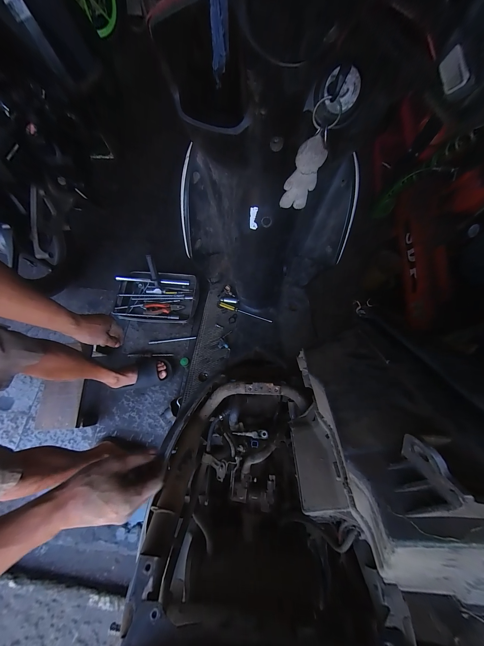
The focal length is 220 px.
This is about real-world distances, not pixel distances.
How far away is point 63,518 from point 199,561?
241 millimetres

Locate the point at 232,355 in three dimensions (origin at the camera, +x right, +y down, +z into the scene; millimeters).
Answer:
(-30, 101, 702)

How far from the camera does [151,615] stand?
266 mm

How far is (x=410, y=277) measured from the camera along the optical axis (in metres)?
0.86

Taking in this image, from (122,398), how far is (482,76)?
111.1 centimetres

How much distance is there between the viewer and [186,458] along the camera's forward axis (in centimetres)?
43.1

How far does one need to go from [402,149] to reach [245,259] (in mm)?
1164

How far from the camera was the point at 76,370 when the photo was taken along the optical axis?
70.6cm

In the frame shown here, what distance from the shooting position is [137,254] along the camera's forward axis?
3.530ft

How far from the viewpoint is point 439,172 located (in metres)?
0.83

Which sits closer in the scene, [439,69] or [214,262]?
[439,69]

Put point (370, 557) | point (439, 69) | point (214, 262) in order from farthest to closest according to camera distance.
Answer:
point (214, 262) > point (370, 557) > point (439, 69)

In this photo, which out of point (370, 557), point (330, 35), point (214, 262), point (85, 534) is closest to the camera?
point (330, 35)

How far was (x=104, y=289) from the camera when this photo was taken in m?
1.07

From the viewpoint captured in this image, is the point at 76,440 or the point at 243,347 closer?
the point at 243,347

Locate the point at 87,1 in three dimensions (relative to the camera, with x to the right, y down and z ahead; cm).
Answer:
(-109.4, -227.8, 158.6)

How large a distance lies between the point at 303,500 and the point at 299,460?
0.177 feet

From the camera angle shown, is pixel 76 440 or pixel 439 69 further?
pixel 76 440

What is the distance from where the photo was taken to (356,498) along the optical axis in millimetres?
269

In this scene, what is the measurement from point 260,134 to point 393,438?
43.4cm

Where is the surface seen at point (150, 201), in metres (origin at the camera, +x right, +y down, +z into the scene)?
(-0.477, -0.632, 1.159)

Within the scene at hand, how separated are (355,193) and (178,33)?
1.334ft

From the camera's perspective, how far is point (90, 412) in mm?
894
